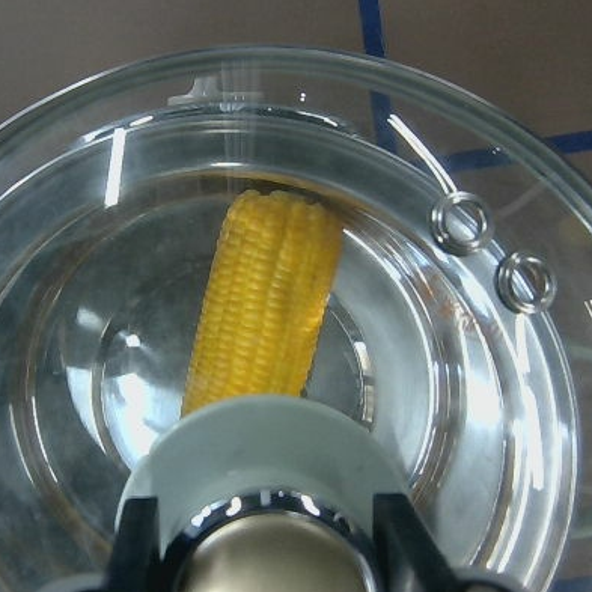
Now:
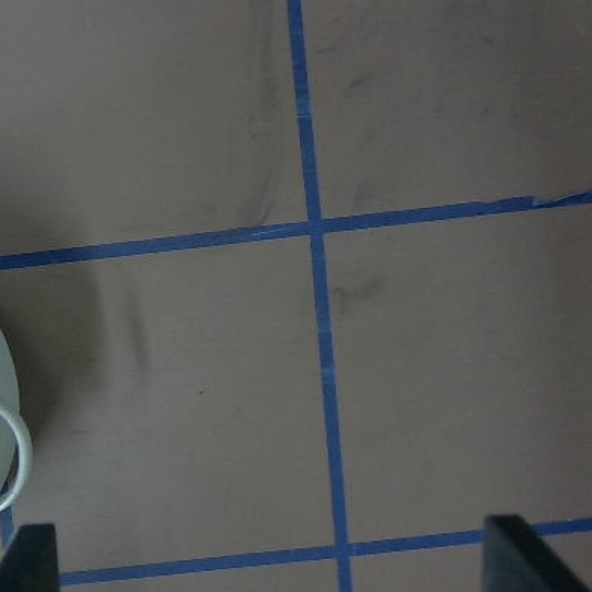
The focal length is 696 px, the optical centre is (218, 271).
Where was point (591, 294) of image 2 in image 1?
out of view
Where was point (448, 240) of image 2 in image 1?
out of view
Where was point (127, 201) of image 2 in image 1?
out of view
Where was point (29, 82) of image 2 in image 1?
out of view
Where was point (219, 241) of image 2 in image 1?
out of view
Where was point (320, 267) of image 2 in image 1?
out of view
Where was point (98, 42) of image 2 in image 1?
out of view
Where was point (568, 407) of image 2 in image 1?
out of view
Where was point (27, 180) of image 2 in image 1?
[457, 51]
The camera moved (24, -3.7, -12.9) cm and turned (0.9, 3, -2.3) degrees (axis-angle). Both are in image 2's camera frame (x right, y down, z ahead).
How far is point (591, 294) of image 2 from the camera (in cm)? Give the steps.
Match in image 1: out of view, so can't triangulate
Estimated depth ≈ 49.1 cm
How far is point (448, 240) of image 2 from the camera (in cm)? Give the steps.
Match in image 1: out of view, so can't triangulate
Estimated depth ≈ 48.8 cm
